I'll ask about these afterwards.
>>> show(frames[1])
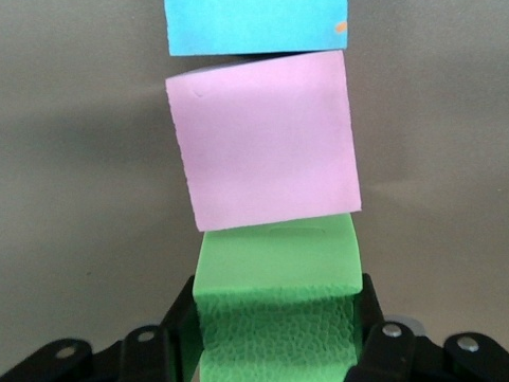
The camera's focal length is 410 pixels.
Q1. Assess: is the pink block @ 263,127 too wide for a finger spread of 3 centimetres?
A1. yes

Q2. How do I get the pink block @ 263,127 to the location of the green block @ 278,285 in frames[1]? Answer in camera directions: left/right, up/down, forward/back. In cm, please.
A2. right 0.5; down 5.4; forward 0.1

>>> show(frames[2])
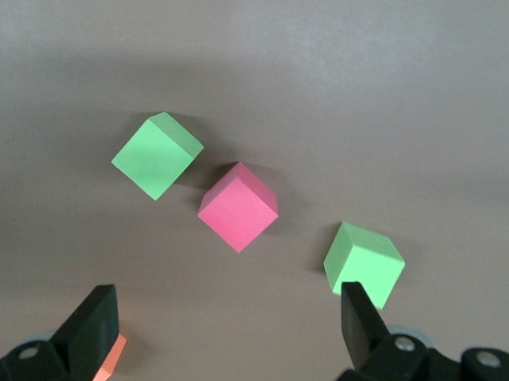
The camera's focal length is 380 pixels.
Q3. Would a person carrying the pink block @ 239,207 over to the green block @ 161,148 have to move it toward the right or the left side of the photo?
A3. left

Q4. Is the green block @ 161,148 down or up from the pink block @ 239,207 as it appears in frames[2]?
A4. up

